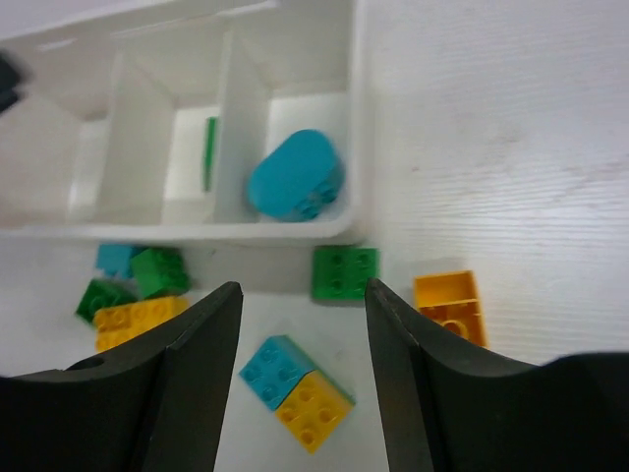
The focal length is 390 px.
**Should a centred tool travel away from or towards the right side of the frame to grab the cyan cube near 118,259?
A. away from B. towards**
A

**To push the lone green block near 345,272 toward the long yellow brick near 138,320, should I put my hand on the left or right side of the lone green block near 345,272, as seen from the camera?
A. right B. left**
A

**Looking through the camera, which side of the lone green block near 345,272 does the long yellow brick near 138,320 not sit on, left or right?
A. left B. right**
B

